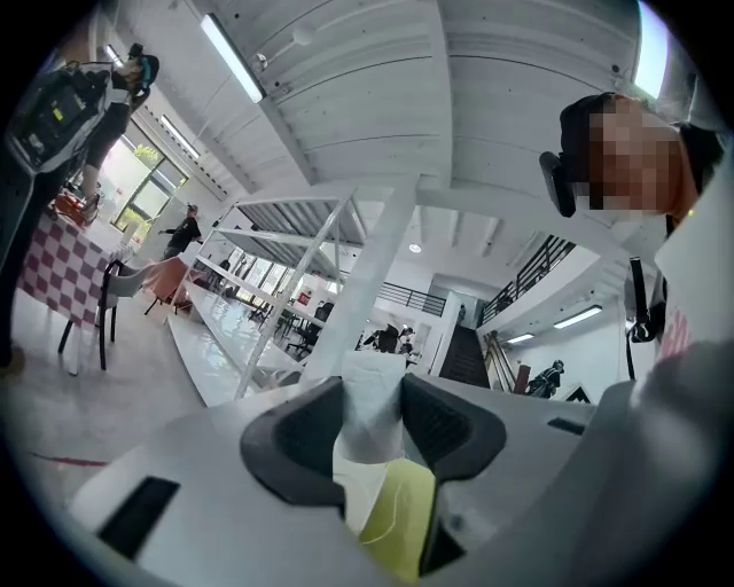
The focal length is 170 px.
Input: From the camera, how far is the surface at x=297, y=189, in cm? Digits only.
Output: 254.6
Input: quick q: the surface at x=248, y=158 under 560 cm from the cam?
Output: yes
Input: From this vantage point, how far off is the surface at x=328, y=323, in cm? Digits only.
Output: 128.8
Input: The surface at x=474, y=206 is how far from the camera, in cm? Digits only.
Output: 156.8
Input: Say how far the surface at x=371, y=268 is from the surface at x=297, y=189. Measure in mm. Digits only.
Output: 2259
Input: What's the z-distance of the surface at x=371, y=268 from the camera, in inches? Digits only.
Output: 54.9
